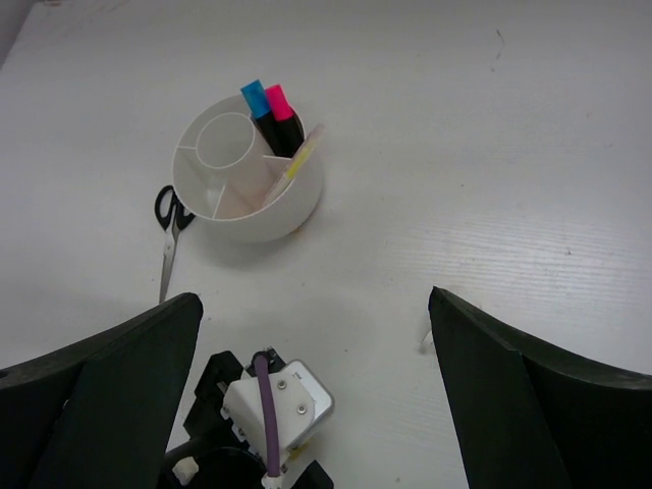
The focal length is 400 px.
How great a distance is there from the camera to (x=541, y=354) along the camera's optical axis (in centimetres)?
8.4

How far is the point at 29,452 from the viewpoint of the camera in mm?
65

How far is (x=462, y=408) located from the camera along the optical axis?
0.372 ft

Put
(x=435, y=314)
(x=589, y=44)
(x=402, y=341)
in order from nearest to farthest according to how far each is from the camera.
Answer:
(x=435, y=314), (x=402, y=341), (x=589, y=44)

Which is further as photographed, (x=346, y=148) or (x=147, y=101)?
(x=147, y=101)

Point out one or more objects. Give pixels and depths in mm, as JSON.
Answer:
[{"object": "pink-capped highlighter", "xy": [278, 103], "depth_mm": 397}, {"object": "blue-capped highlighter", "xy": [253, 99], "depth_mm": 404}, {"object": "thin yellow pen", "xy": [294, 163], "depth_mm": 368}]

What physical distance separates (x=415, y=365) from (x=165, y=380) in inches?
12.33

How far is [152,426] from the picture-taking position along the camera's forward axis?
0.356ft

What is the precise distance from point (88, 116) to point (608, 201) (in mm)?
705

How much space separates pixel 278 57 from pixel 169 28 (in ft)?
0.71

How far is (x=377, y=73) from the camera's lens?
0.51 meters

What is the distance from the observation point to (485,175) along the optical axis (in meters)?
0.43

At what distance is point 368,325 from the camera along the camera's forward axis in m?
0.41

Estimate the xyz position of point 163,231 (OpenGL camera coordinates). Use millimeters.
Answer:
(-210, 20, -514)

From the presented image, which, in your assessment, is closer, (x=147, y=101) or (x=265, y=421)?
(x=265, y=421)

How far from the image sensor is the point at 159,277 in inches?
19.44

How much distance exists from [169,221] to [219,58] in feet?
0.85

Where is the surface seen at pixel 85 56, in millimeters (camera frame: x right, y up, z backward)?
(-407, 320, -667)
